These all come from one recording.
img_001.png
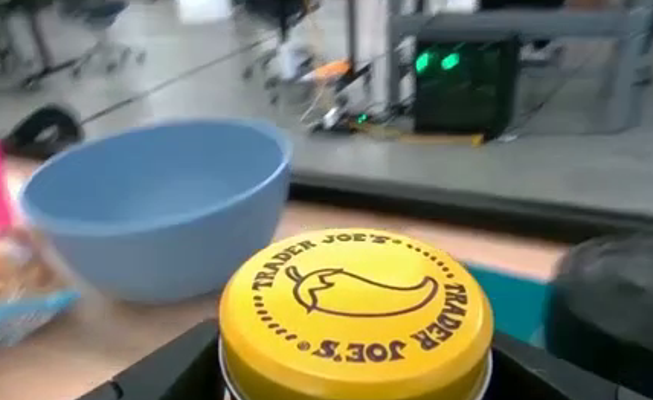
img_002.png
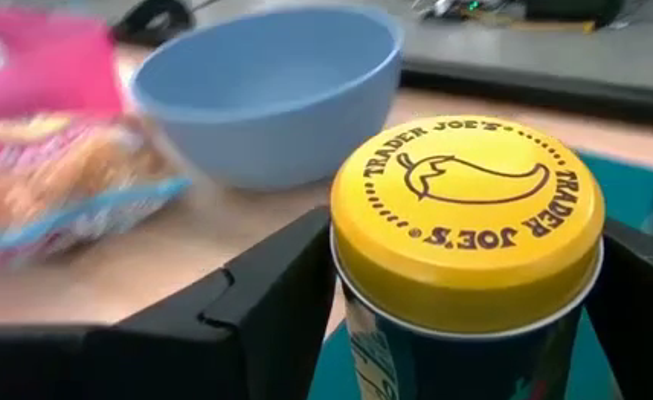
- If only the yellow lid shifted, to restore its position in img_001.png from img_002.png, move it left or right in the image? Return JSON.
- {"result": "left"}
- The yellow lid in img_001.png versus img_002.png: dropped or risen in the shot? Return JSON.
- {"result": "dropped"}
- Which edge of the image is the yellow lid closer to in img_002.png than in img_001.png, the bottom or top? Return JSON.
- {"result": "top"}
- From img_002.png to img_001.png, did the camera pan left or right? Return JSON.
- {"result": "right"}
